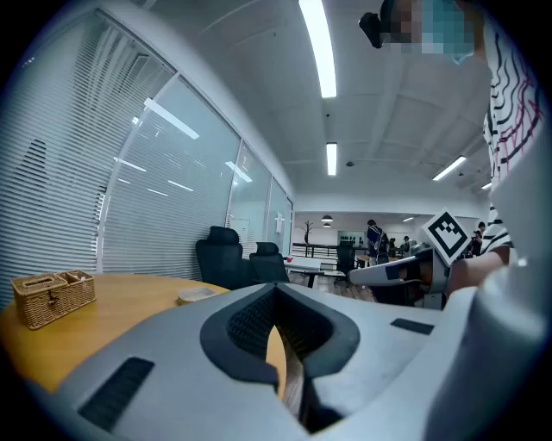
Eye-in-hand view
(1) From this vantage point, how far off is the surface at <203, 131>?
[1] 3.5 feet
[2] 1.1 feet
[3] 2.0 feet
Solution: 1
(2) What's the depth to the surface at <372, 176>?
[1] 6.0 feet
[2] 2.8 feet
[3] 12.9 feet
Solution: 3
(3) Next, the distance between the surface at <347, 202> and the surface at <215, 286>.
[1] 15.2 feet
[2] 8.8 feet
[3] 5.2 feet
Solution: 1
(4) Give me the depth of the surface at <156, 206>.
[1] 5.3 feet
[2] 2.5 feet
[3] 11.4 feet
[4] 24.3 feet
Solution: 2
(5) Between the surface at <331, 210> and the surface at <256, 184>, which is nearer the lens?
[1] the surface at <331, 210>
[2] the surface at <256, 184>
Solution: 2
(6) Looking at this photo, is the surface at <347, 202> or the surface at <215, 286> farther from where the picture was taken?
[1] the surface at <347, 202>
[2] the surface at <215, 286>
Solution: 1
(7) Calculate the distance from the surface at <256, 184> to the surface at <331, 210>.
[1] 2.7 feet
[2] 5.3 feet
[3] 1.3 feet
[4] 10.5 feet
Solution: 4
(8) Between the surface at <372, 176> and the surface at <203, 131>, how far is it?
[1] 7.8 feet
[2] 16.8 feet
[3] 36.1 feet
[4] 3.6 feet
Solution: 2
